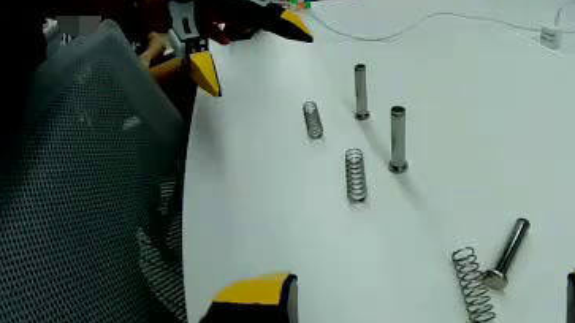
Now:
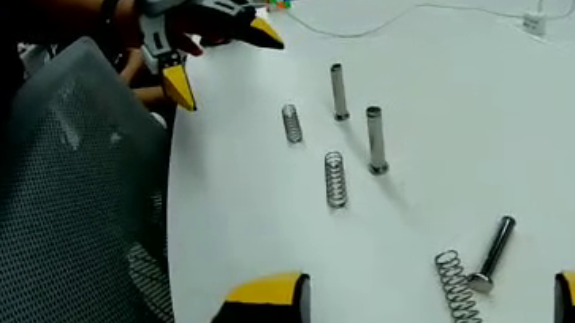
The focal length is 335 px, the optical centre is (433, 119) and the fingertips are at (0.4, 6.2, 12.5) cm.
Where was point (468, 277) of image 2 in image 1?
[483, 274]
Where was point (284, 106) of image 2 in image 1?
[305, 103]
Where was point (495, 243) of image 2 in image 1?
[509, 242]
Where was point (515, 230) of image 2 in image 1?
[529, 232]
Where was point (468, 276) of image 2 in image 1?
[483, 272]
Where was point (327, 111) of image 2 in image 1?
[347, 110]
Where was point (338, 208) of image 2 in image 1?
[357, 203]
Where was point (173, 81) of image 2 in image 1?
[200, 66]
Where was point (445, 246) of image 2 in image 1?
[463, 243]
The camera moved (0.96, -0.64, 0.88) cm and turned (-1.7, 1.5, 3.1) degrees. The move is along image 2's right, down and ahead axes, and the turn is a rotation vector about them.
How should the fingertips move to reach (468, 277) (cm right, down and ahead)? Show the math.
In image 1: (483, 274)
Lens distortion: significant, but it mostly cancels in the depth
With the camera's turn undone = (483, 274) rotated by (1.7, -1.5, -3.1) degrees = (481, 259)
Shift in y = 259 - 277 = -18 px
Pixels from centre = 259 - 119 = 140 px
Depth = (focal length * move down - pixels from centre * move ahead) / shift = (335 * (-0.64) - 140 * 0.88) / (-18) = (-214.4 - 123.2) / (-18) = -337.6 / (-18) = 18.8 cm
Right of the camera ≈ 2.1 cm
Down from the camera ≈ 9.7 cm
Offset = (right, down, depth) - fingertips = (2.1, 9.7, 18.8) - (0.4, 6.2, 12.5) = (1.7, 3.5, 6.3) cm
Would closing now pinch that exact spot? no
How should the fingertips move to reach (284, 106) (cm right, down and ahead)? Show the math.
In image 1: (305, 103)
Lens distortion: too large to triangulate
Depth by eye ≈ 32.5 cm
Right of the camera ≈ -15.6 cm
Down from the camera ≈ -1.4 cm
Offset = (right, down, depth) - fingertips = (-15.6, -1.4, 32.5) - (0.4, 6.2, 12.5) = (-16.0, -7.6, 20.0) cm
Would closing now pinch that exact spot? no
